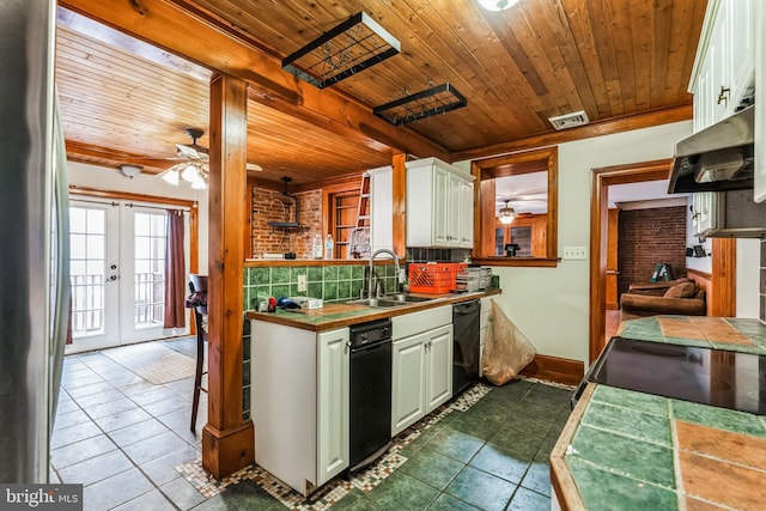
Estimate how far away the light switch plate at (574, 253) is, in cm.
331.2
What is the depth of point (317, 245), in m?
3.471
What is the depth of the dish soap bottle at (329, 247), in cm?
351.2
